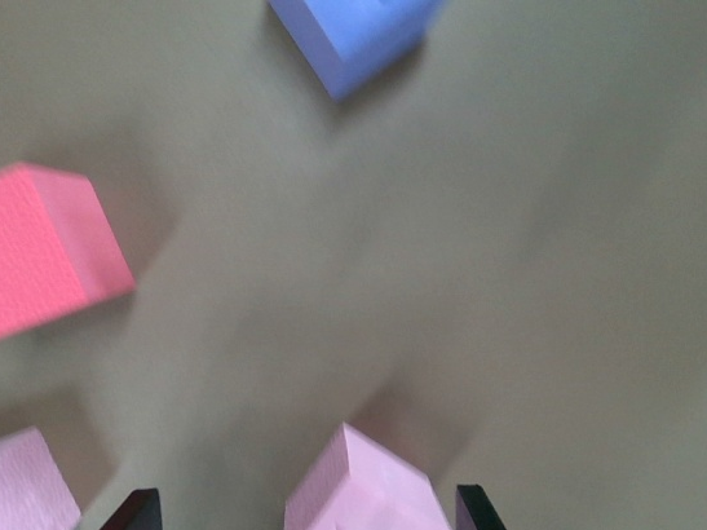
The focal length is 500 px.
**Robot, is the light blue block at (x=348, y=39) under 3.8 inches from your finger tips? Return a boolean.**
false

**The pink block at (x=366, y=524) is how far from the camera?**
9.4 inches

**My fingers need to get to the pink cube at (x=0, y=509). Left or right, up or down, forward or back, by how much each?**
left 6.0 inches / down 1.7 inches / forward 2.7 inches

**Sideways, where's the pink block at (x=366, y=524) compared to the fingertips?**
right 0.9 inches

